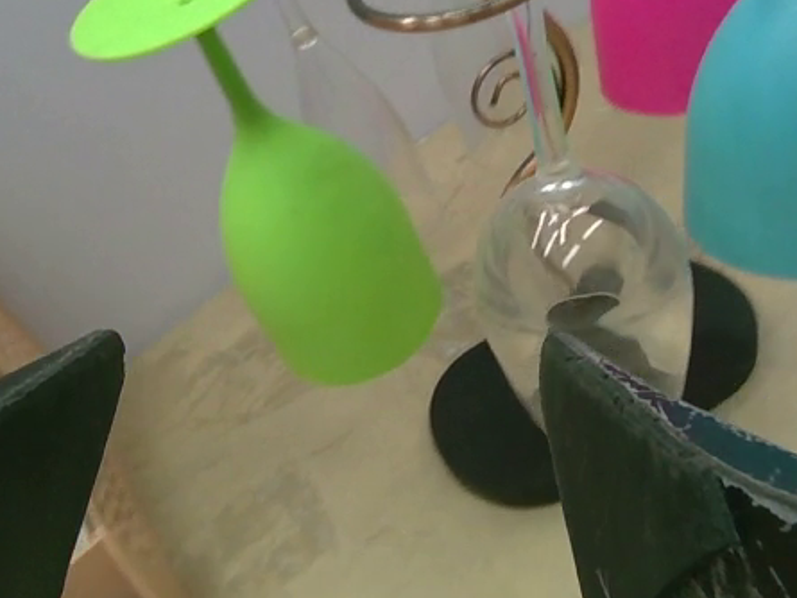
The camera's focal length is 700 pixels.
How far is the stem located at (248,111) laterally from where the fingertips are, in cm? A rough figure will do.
left by 4
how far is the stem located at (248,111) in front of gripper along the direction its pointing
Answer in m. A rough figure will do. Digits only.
0.12
